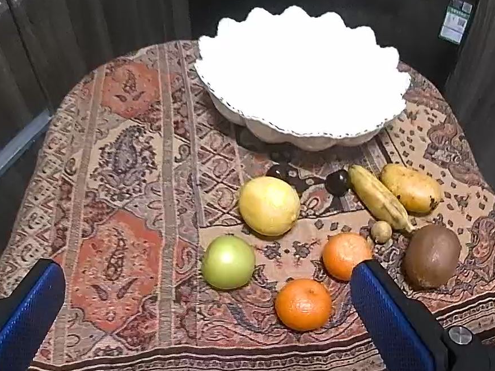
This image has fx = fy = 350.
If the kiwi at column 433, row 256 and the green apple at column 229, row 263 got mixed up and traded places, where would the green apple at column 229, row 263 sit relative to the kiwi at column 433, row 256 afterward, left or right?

right

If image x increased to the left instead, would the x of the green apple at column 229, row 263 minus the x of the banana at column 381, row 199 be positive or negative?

positive

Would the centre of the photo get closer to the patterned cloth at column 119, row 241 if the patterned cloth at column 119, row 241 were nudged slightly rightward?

yes

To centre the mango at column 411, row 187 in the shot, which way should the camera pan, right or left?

right

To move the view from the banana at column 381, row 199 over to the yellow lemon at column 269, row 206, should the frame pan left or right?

left

